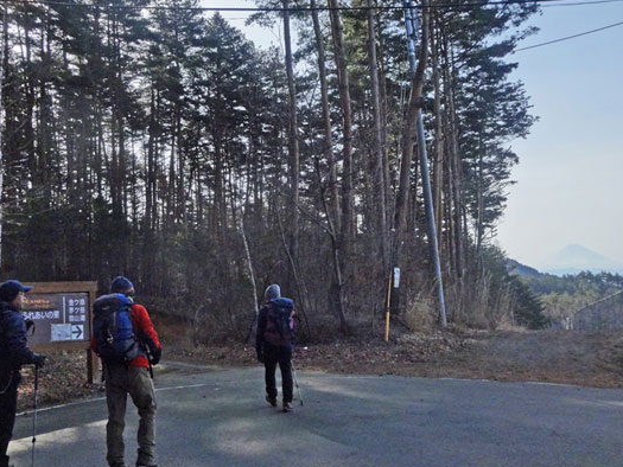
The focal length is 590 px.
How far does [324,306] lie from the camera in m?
20.3

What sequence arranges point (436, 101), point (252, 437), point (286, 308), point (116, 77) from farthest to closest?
point (116, 77)
point (436, 101)
point (286, 308)
point (252, 437)

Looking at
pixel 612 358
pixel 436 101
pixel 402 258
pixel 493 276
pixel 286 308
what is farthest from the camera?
pixel 493 276

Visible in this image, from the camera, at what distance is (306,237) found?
71.0ft

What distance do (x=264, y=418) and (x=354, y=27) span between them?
20642mm

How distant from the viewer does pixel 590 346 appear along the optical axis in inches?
628

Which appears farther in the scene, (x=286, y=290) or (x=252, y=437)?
(x=286, y=290)

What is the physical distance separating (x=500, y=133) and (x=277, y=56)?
61.5 feet

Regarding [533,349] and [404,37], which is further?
[404,37]

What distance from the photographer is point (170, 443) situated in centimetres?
692

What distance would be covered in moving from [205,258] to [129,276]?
11.0 meters

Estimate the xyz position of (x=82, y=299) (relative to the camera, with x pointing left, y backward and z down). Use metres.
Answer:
(4.38, -11.26, 1.26)

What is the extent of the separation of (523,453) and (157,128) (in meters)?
31.2

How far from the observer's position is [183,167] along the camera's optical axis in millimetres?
36262

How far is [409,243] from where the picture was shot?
2150 centimetres

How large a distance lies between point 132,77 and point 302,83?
43.8 ft

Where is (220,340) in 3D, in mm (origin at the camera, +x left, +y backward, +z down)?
(3217, -20882, 3777)

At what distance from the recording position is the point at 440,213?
3079cm

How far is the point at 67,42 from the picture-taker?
89.1ft

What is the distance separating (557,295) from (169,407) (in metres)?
71.4

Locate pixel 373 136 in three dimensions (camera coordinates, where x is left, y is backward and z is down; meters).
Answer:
(-2.00, -19.31, -3.14)

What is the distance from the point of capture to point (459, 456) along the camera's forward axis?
6.21m

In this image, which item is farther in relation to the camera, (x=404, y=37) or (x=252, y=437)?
(x=404, y=37)
